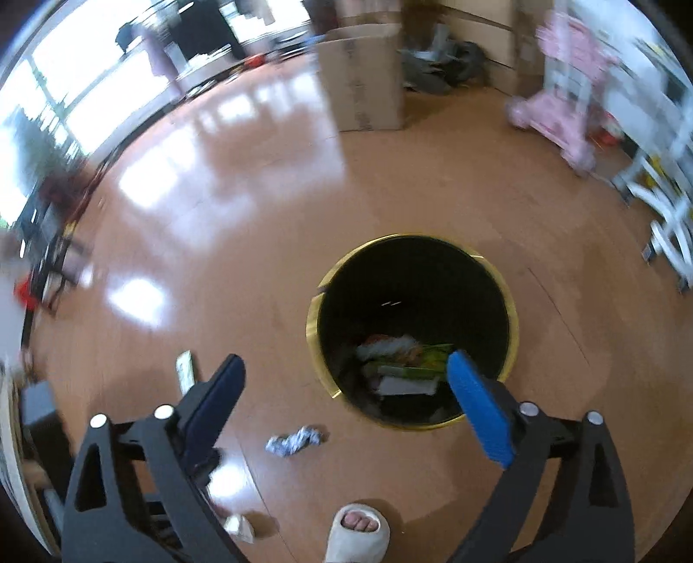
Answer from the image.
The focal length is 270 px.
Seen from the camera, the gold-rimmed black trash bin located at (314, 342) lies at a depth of 289mm.
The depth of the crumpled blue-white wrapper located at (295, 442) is 440mm.
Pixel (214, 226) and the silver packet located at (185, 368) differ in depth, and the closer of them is the silver packet located at (185, 368).
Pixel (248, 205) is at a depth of 799mm.
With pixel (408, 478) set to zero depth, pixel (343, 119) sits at 455mm.
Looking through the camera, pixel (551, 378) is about 410mm away.
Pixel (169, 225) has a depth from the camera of 865mm.
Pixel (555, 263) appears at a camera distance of 519mm.
